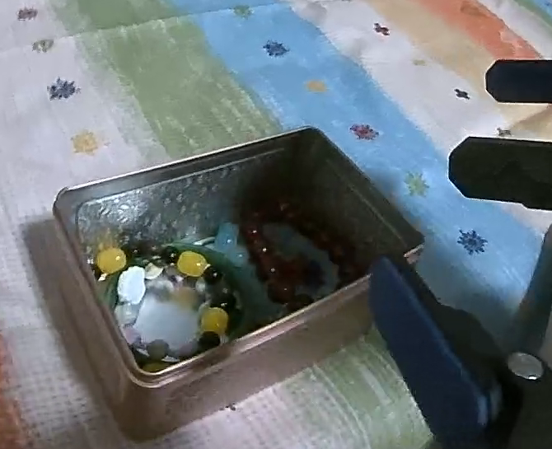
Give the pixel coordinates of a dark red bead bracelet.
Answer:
(282, 238)

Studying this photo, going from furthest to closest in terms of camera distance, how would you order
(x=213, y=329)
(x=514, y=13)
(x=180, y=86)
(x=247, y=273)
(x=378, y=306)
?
(x=514, y=13) → (x=180, y=86) → (x=247, y=273) → (x=213, y=329) → (x=378, y=306)

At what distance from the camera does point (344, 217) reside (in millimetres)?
263

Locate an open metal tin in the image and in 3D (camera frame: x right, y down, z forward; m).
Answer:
(339, 168), at (0.033, -0.028, 0.256)

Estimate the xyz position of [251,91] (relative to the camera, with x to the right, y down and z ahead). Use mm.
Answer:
(-18, -101, 376)

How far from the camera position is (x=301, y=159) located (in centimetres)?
27.2

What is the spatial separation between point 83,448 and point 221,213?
139 mm

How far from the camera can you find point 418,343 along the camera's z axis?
99mm

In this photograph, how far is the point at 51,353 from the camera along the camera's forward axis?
0.21m

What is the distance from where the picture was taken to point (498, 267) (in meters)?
0.32

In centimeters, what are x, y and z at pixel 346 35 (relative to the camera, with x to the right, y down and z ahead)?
(7.3, -17.9, 46.5)

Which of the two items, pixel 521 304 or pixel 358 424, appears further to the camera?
pixel 521 304

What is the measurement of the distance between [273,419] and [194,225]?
10.8 cm

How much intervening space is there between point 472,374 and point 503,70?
0.538 feet

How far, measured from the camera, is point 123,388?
0.542 feet

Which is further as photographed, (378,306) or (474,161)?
(474,161)

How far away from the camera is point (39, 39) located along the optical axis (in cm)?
35.5

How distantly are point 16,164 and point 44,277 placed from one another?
83 millimetres

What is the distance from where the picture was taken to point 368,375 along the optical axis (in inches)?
9.95

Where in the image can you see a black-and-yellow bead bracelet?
[191,267]
